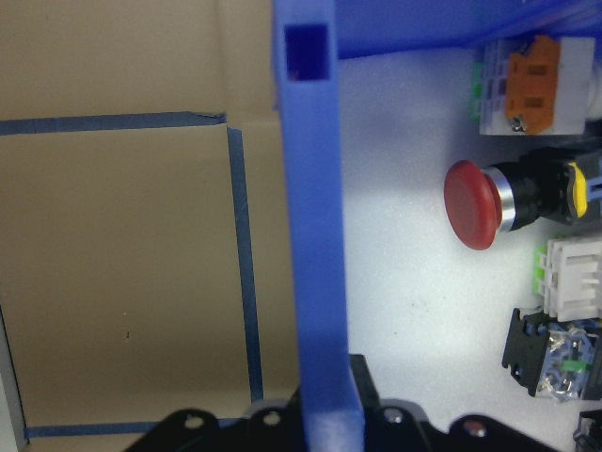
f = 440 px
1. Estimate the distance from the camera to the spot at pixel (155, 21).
29.0 cm
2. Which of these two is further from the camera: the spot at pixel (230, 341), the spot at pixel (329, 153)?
the spot at pixel (230, 341)
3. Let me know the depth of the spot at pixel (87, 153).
30.7 cm
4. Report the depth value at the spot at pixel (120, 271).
32.5 cm
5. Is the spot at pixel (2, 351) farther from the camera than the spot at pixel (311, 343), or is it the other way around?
the spot at pixel (2, 351)
